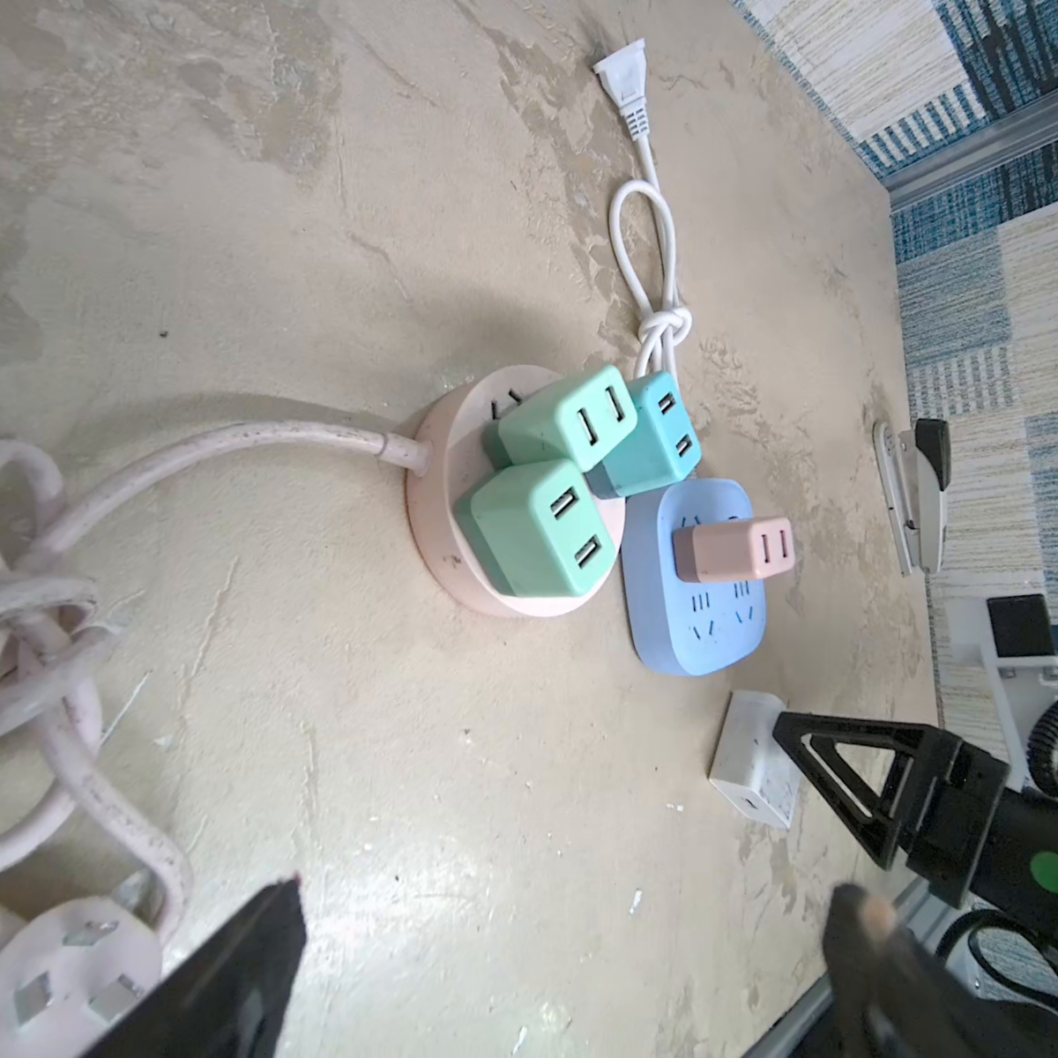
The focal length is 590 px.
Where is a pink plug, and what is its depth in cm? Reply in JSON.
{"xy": [725, 553], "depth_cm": 28.4}
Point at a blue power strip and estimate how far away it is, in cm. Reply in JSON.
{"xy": [696, 626], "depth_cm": 31.4}
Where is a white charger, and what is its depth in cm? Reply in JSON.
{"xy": [754, 773], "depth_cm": 34.0}
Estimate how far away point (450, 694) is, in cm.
24.4
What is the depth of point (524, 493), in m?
0.189
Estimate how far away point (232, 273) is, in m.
0.204
